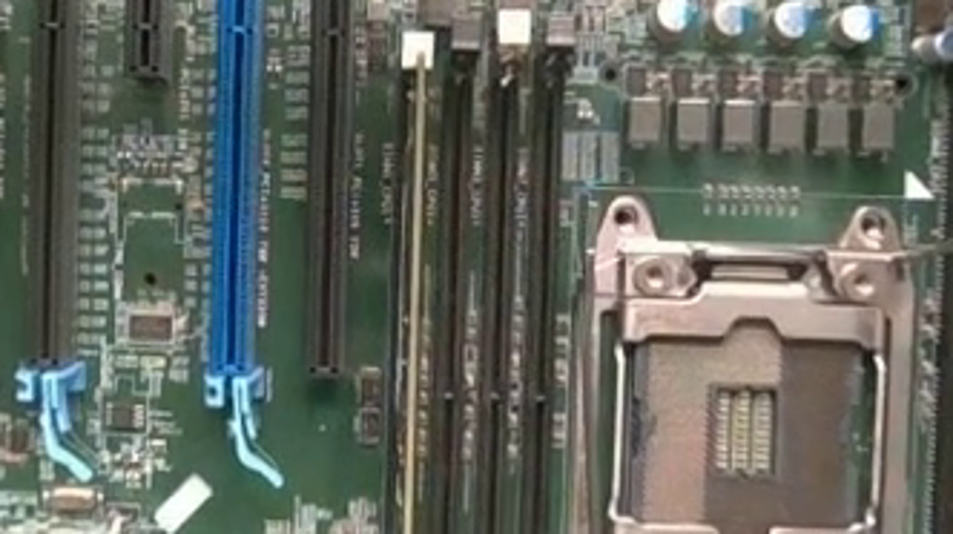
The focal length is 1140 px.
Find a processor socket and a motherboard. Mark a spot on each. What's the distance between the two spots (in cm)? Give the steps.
Processor socket: pixel (742, 389), depth ≈ 25.3 cm
Motherboard: pixel (449, 176), depth ≈ 25.3 cm
Difference across the image ≈ 8.1 cm
Depth difference = 25.3 - 25.3 = 0.0 cm
Distance = √(difference across the image² + depth difference²) = √(8.1² + 0.0²) = 8.1 cm
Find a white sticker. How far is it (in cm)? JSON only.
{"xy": [193, 492], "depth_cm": 25.6}
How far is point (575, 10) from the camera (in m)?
0.254
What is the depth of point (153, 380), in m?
0.256
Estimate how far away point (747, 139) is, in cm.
24.8
